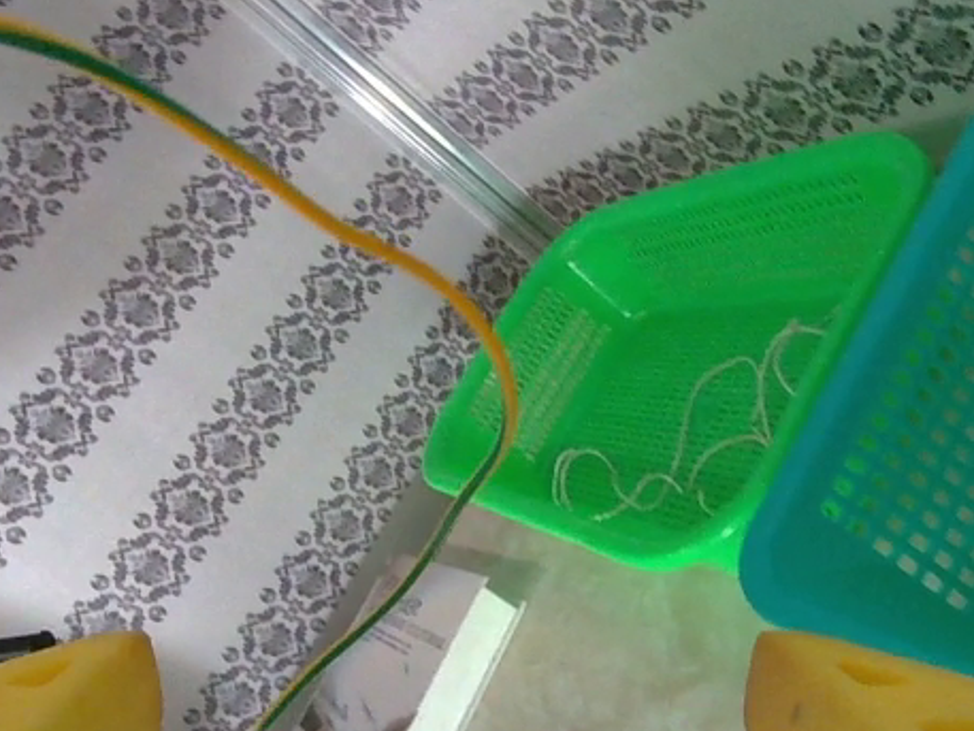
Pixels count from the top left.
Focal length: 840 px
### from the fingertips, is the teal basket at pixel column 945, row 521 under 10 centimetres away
no

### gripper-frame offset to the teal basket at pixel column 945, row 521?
right 20.3 centimetres; down 13.6 centimetres; forward 20.8 centimetres

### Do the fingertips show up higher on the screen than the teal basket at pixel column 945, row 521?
no

